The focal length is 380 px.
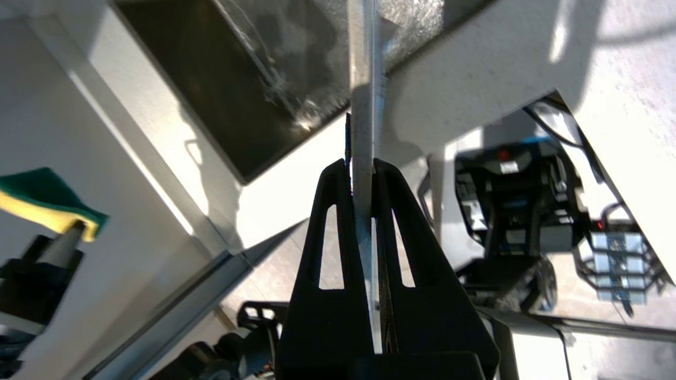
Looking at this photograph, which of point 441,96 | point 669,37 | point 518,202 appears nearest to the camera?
point 669,37

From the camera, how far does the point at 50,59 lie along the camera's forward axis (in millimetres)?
787

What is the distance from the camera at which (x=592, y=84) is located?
0.342 metres

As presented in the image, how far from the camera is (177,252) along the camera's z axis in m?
0.822

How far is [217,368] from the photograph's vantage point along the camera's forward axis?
23.39 inches

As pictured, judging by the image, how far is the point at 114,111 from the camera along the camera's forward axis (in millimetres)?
829

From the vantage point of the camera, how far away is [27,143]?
691 mm

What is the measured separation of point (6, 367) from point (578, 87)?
2.122 ft

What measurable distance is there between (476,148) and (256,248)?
742 mm

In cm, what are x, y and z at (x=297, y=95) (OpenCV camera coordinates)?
(-8.6, -19.6, 78.5)

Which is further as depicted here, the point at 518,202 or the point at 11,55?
the point at 518,202

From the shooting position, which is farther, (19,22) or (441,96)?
(19,22)

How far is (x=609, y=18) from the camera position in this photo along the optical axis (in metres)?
0.318

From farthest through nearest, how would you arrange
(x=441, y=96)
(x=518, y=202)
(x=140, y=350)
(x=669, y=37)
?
(x=518, y=202) → (x=140, y=350) → (x=441, y=96) → (x=669, y=37)

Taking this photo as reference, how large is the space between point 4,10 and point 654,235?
109.0 centimetres

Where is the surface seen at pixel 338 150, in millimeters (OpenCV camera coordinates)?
(-1, -54, 524)

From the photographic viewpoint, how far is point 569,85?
1.154 feet

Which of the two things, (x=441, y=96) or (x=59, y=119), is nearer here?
(x=441, y=96)

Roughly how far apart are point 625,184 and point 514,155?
83.7 cm

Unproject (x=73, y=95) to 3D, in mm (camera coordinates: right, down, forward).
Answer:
(-573, -204, 793)

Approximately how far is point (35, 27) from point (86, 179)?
1.189ft

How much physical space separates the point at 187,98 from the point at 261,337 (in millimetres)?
460

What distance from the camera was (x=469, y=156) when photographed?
4.027 feet
